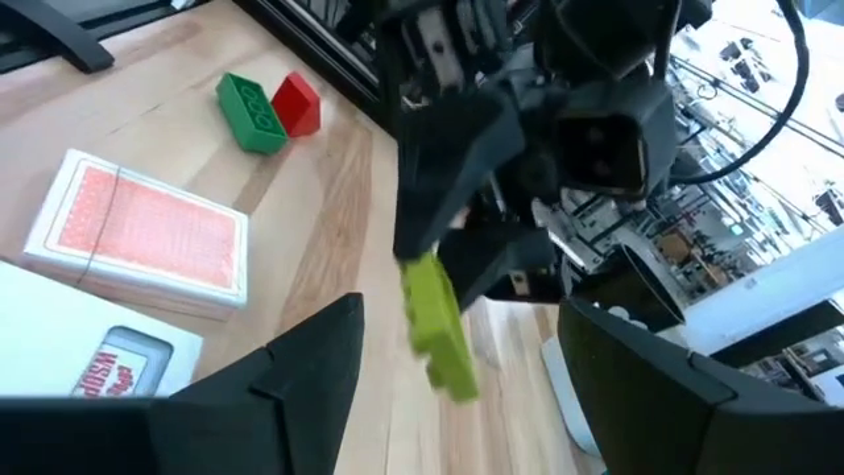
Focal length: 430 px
Question: A robot ignoring depth compares the image sizes of the green brick at column 244, row 104 and the orange-backed card pack at column 133, row 239. Would it underestimate or overestimate the true size of the green brick at column 244, row 104 relative to the orange-backed card pack at column 133, row 239?
Answer: underestimate

Question: Because of the orange-backed card pack at column 133, row 239, which side of the frame is the risky lane, right or left?
Answer: left

